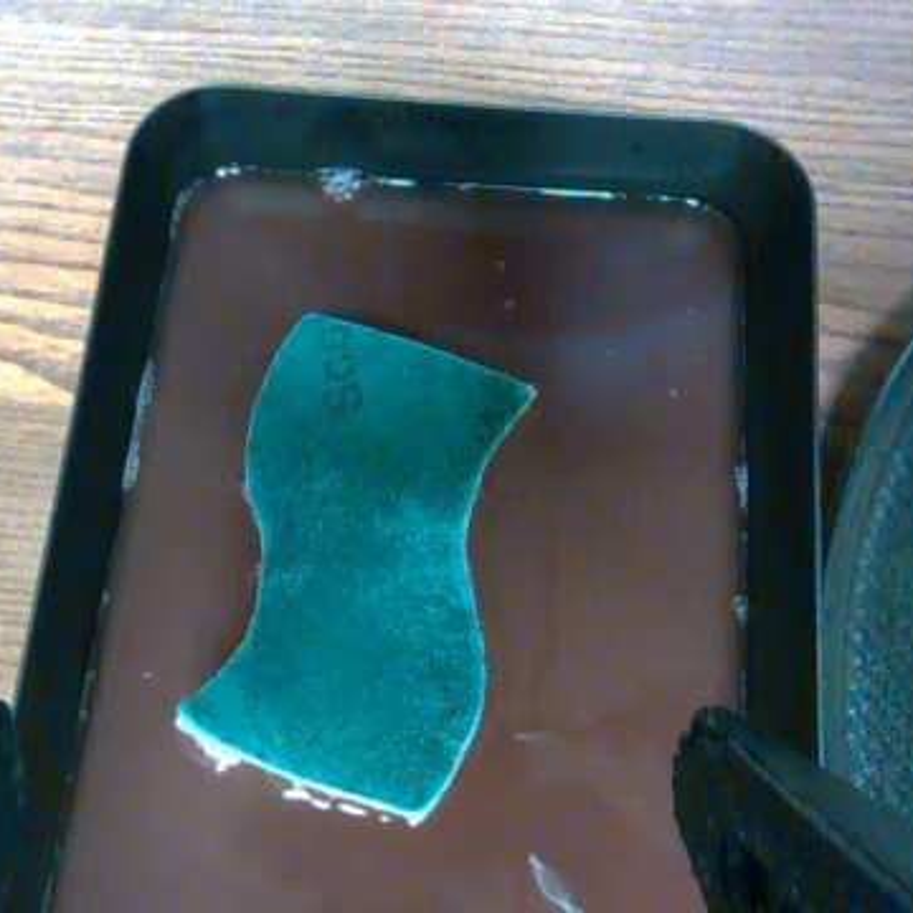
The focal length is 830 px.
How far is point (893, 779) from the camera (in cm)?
21.2
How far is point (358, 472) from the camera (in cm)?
21.3
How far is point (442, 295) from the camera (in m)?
0.249
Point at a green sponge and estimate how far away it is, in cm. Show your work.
Position in the image: (338, 701)
Edge pixels: (310, 788), (421, 345)
Size in the image = √((421 - 310)² + (788 - 345)²) = 457 px
True size ≈ 11.4 cm
Distance from the camera = focal length × true size / size in the image = 830 × 11.4 / 457 = 20.7 cm
